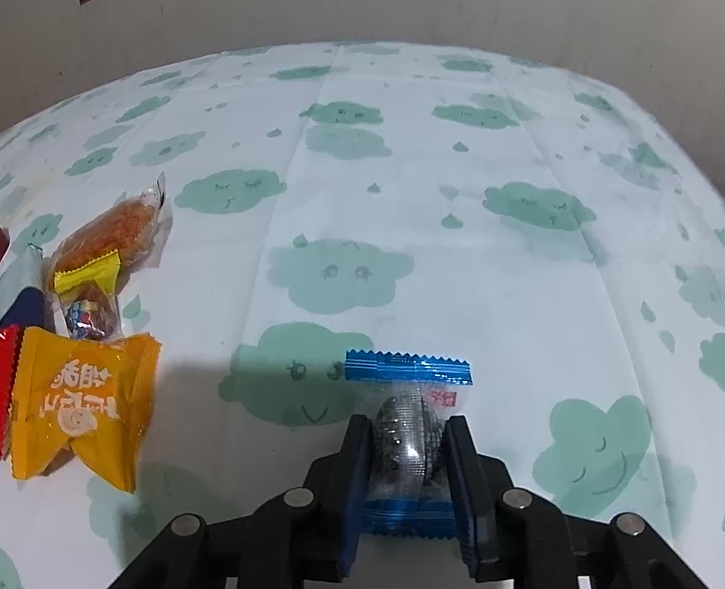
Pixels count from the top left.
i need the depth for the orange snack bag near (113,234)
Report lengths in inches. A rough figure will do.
6 inches.
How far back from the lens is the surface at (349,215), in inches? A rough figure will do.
8 inches.
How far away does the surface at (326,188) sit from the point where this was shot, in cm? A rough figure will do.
21 centimeters.
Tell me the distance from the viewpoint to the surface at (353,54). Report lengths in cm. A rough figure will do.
39 centimeters.
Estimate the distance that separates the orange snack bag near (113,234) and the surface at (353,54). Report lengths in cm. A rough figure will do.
36 centimeters.
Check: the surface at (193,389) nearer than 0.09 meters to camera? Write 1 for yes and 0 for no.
0
